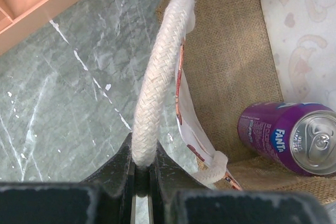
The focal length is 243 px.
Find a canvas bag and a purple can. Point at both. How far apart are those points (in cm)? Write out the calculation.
Canvas bag: pixel (227, 64), depth ≈ 30.5 cm
Purple can: pixel (293, 144), depth ≈ 20.1 cm
Offset in the image plane ≈ 8.9 cm
Depth offset = 30.5 − 20.1 = 10.4 cm
Straight-line distance = √(offset in the image plane² + depth offset²) = √(8.9² + 10.4²) = 13.7 cm
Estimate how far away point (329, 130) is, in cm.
19.9
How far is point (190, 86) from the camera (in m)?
0.308
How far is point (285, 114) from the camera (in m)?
0.213
